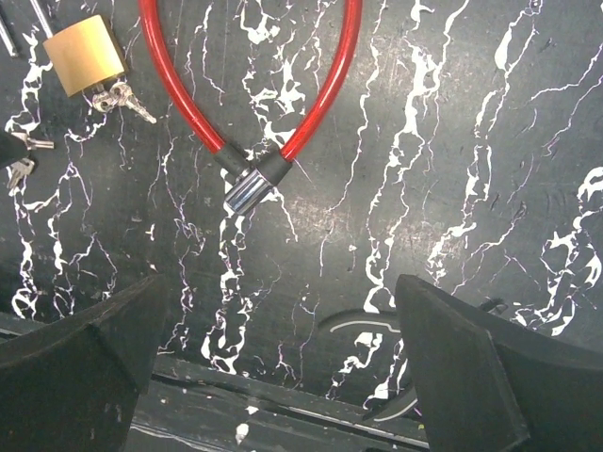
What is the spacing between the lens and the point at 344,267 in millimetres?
366

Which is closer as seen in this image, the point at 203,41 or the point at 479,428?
the point at 479,428

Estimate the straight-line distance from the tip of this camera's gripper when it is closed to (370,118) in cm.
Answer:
21.7

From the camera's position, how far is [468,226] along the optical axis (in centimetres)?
34.5

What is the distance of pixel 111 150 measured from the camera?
35.3 centimetres

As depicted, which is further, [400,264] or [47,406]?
[400,264]

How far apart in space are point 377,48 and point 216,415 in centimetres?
38.8

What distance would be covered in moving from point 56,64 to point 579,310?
48.5 centimetres

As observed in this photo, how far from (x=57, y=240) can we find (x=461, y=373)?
398 millimetres

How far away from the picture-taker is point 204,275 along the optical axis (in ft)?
1.250

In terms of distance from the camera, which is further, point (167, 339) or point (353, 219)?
point (167, 339)

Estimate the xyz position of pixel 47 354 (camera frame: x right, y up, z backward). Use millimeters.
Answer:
(-49, -25, -76)

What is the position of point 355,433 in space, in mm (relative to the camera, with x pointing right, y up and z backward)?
(56, -215, -420)

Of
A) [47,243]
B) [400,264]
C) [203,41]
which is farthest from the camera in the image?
[47,243]

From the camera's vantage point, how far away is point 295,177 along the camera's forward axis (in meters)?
0.346

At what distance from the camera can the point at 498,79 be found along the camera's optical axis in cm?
31.0

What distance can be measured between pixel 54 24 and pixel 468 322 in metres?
0.384

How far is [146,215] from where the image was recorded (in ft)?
1.208

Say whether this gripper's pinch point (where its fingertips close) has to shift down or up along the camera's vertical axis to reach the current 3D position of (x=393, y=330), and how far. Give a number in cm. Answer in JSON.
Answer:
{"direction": "down", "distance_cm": 7.4}

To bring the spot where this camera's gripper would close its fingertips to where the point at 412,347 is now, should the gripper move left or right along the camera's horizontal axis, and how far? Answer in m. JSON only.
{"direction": "right", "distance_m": 0.049}

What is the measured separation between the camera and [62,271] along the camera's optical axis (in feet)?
1.295

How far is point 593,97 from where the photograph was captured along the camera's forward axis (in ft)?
1.010

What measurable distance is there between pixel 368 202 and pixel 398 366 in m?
0.164

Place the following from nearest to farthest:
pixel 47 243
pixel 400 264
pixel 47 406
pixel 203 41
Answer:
pixel 47 406 < pixel 203 41 < pixel 400 264 < pixel 47 243

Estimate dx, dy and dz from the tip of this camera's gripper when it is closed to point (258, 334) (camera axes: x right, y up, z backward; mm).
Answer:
(-29, -87, -246)

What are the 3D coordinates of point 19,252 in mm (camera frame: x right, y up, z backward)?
(-281, -27, -393)

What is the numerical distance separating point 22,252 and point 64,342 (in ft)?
1.265
